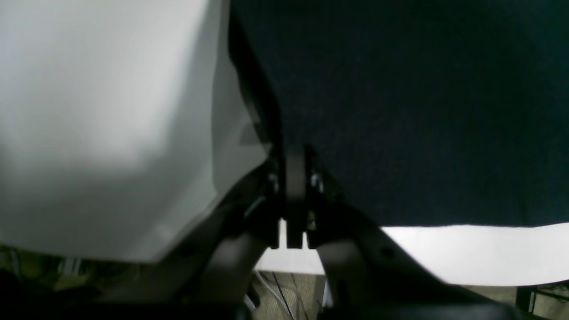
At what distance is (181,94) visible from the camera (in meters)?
0.154

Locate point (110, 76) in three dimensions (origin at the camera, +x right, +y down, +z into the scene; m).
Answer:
(-0.110, -0.053, 0.147)

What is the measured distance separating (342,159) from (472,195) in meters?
0.096

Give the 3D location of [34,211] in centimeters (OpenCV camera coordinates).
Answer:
(-15.1, 2.9, 14.1)

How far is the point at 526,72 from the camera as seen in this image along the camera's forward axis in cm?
18.5

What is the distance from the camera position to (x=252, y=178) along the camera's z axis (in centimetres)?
9.1

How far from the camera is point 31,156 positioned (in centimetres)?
14.0

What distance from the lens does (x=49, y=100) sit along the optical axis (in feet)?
0.465

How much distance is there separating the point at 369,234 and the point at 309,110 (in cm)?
9.1

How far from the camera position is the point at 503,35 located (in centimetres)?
18.2

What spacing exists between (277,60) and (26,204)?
172mm

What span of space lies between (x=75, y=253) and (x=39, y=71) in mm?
111

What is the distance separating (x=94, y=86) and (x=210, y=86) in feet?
0.225

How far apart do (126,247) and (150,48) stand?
12.5cm

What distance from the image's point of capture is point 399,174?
15.2 centimetres

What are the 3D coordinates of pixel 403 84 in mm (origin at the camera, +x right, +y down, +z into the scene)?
(73, -50, 154)

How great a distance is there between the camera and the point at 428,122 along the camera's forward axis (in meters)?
0.157

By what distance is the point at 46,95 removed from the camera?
0.142 metres
